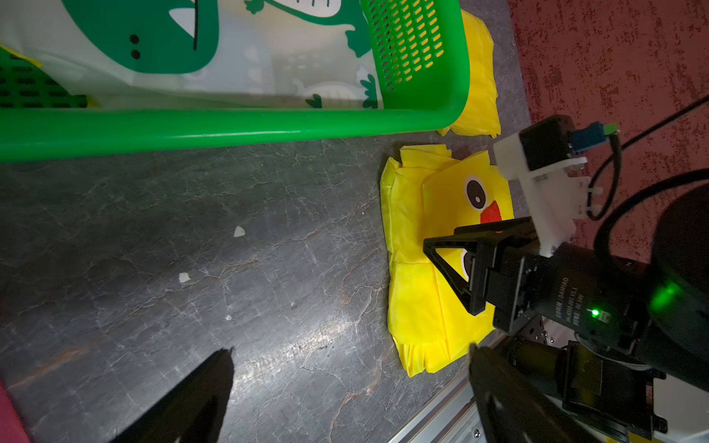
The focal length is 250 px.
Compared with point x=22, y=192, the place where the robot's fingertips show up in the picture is lower.
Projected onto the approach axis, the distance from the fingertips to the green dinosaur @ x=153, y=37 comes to 10cm.
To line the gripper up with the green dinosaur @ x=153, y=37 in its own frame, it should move 11cm to the left and 11cm up.
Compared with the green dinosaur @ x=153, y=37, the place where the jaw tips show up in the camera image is lower.
